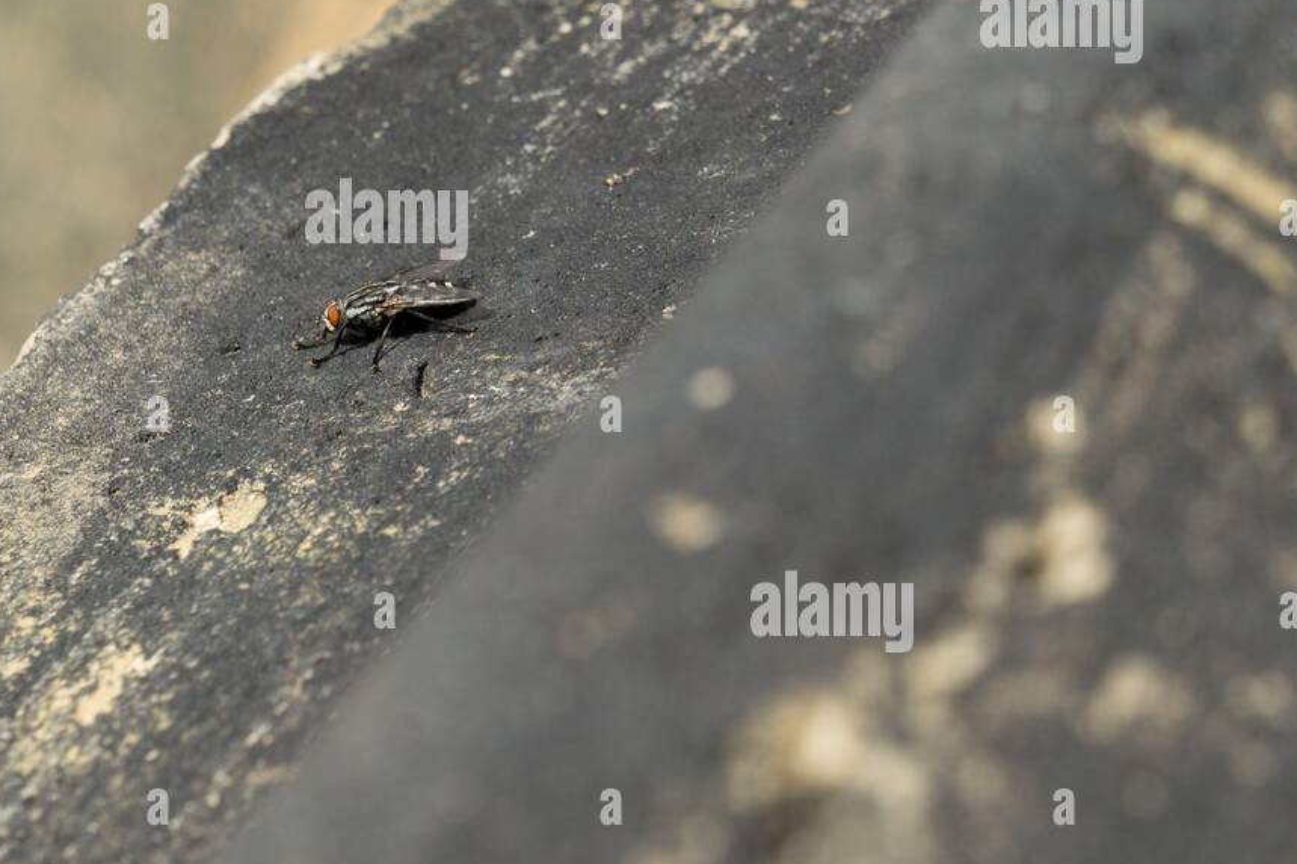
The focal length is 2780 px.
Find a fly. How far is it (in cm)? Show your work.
Position in the image: (391, 310)
Opposite edges: (290, 343), (467, 286)
Size in the image = √((467 − 290)² + (343 − 286)²) = 186 px
Real size ≈ 1.2 cm
Depth = focal length × real size / size in the image = 2780 × 1.2 / 186 = 17.9 cm
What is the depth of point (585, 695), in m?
0.119
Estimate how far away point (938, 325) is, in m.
0.125
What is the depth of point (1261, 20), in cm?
13.3
